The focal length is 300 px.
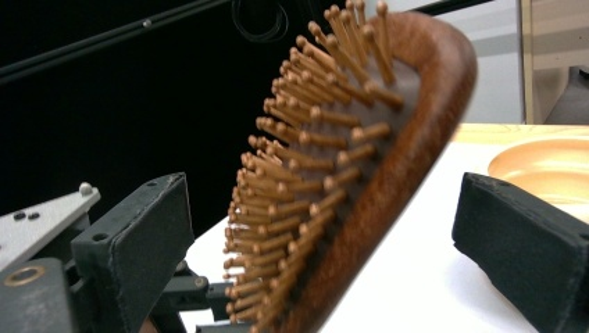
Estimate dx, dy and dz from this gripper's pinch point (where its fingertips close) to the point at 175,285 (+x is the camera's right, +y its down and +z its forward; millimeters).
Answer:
(-82, 67, 74)

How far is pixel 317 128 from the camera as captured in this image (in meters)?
0.078

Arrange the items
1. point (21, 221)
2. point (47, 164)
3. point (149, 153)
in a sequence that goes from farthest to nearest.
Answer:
point (149, 153)
point (47, 164)
point (21, 221)

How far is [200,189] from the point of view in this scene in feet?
4.423

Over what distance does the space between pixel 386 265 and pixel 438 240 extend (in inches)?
2.28

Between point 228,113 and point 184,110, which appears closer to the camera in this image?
point 184,110

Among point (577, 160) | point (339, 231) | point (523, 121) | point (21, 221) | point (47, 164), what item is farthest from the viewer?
point (523, 121)

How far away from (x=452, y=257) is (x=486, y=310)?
0.184ft

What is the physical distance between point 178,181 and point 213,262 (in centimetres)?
32.7

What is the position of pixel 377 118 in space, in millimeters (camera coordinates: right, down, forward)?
(18, -10, 64)

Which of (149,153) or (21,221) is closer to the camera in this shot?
(21,221)

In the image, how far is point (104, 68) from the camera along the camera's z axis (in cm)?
104.5

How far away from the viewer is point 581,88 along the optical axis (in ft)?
4.908

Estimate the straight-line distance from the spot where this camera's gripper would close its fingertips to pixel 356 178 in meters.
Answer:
0.047

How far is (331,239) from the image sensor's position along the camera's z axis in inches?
2.79

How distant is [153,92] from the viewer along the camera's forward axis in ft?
3.822

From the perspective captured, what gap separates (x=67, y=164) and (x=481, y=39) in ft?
5.398

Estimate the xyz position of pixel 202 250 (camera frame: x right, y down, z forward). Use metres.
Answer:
(-0.133, 0.123, 0.437)

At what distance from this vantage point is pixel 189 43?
4.002ft

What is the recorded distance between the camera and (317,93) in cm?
7.5

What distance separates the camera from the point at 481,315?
22.9 centimetres

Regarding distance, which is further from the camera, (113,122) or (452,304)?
(113,122)

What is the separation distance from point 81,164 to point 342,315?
1.139m

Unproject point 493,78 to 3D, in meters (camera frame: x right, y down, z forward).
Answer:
(0.845, -0.371, 1.265)

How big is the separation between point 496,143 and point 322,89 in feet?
1.459

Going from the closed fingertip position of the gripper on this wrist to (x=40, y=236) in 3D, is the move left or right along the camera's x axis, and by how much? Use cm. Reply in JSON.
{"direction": "left", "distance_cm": 11.3}

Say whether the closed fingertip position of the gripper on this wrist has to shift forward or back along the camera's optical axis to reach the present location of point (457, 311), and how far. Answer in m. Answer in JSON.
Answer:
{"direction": "forward", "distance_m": 0.126}
